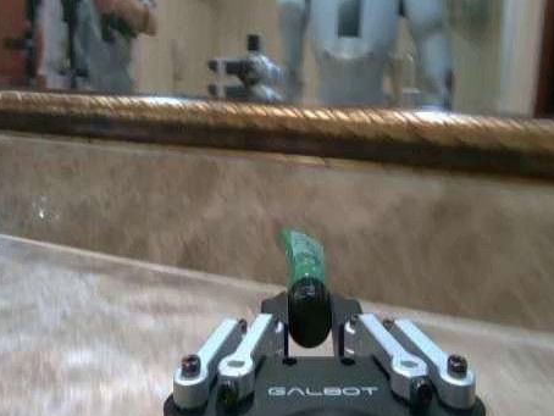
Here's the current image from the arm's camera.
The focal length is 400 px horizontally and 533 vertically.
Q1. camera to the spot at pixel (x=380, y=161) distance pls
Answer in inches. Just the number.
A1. 17.9

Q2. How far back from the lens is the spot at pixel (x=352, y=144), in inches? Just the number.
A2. 18.0

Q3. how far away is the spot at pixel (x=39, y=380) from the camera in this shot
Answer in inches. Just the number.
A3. 13.8

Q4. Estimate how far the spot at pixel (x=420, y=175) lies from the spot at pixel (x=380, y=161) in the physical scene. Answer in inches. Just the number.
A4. 1.8

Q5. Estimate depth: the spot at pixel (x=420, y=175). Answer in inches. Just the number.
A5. 17.4

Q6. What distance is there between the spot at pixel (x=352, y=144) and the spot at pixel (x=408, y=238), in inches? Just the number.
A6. 4.1

